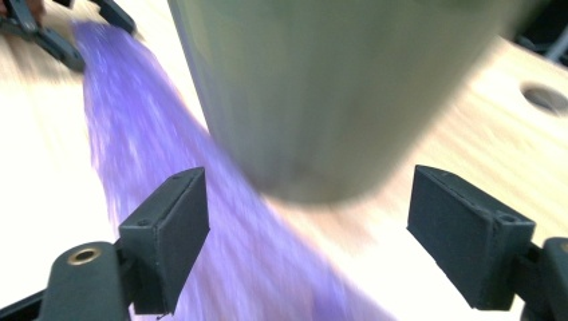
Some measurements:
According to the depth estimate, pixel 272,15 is 107 millimetres from the camera.
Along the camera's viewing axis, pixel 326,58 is 114 millimetres out.
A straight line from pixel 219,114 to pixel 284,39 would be 75 millimetres long.
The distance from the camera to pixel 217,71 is 144 millimetres.
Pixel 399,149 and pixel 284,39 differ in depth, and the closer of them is pixel 284,39.
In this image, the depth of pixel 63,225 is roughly 185 millimetres.
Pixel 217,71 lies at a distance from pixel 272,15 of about 48 millimetres.
